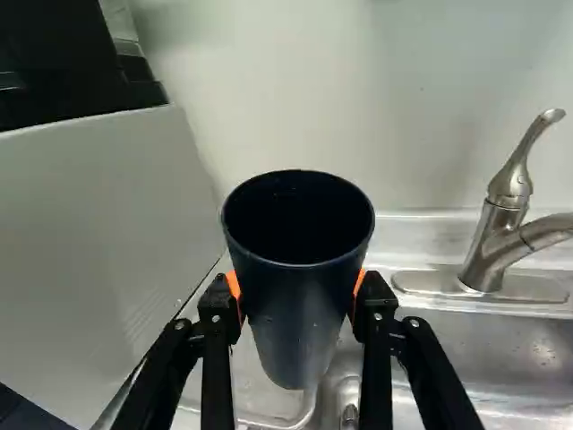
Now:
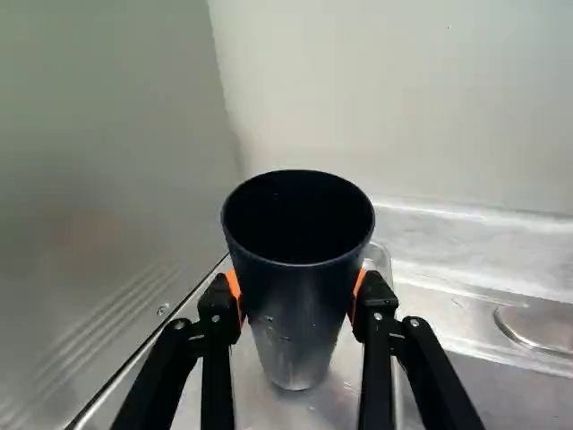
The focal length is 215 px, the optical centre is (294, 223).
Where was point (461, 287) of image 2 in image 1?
[376, 263]
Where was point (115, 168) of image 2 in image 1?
[144, 220]
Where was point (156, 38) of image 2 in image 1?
[156, 140]
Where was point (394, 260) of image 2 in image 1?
hidden
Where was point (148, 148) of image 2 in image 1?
[159, 204]
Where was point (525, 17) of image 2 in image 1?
[374, 97]
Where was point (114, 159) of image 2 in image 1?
[143, 215]
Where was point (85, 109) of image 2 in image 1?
[127, 192]
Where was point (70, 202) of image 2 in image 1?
[125, 243]
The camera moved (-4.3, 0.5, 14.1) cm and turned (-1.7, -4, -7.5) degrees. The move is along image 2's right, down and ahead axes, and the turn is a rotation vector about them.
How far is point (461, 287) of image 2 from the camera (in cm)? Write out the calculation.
In image 1: (376, 263)
Lens distortion: small
Without the rotation = (376, 263) rotated by (1.7, 4, 7.5) degrees = (387, 269)
Parallax in x = 387 - 461 = -74 px
Pixels from centre = 387 - 294 = 93 px
Depth = (focal length * move right - pixels from centre * move ahead) / parallax = (215 * (-4.3) - 93 * 14.1) / (-74) = (-924.5 - 1311.3) / (-74) = -2235.8 / (-74) = 30.2 cm
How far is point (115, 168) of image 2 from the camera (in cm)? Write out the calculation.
In image 1: (144, 220)
Lens distortion: small
Without the rotation = (144, 220) rotated by (1.7, 4, 7.5) degrees = (167, 196)
Parallax in x = 167 - 115 = 52 px
Pixels from centre = 167 - 294 = -127 px
Depth = (focal length * move right - pixels from centre * move ahead) / parallax = (215 * (-4.3) - (-127) * 14.1) / 52 = (-924.5 - (-1790.7)) / 52 = 866.2 / 52 = 16.7 cm
